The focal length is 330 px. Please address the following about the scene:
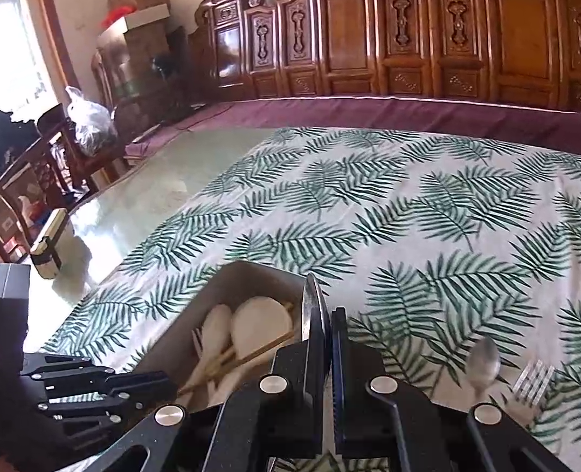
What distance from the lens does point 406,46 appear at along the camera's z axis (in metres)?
1.065

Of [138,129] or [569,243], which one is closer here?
[569,243]

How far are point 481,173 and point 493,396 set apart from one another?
1.171ft

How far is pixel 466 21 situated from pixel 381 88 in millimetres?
450

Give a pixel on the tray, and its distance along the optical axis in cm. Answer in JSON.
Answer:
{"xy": [243, 278], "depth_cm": 34.7}

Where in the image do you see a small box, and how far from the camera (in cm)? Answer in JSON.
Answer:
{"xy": [46, 251], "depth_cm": 51.8}

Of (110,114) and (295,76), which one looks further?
(110,114)

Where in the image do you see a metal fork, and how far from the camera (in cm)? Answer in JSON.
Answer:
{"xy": [533, 383], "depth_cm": 20.2}

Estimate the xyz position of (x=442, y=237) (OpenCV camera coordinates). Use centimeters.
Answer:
(18.1, 0.1, 36.8)

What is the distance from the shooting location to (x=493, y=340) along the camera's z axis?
24.9 centimetres

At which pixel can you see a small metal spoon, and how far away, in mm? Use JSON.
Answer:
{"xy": [483, 367], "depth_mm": 225}

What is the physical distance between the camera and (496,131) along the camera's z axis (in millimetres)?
764

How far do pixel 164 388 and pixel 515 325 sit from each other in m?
0.311

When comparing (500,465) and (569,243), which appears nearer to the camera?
(500,465)

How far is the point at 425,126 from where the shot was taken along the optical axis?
88.5 cm

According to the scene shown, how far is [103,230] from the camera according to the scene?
62.8cm

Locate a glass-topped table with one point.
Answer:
(178, 176)

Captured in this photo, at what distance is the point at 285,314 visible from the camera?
1.019 ft

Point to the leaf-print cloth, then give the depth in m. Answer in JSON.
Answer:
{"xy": [491, 224], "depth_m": 0.360}

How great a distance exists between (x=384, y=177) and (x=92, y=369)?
1.521ft

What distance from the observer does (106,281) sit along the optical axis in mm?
476

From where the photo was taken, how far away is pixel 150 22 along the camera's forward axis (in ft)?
5.073

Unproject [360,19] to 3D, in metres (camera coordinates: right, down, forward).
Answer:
(0.260, -0.884, 1.122)
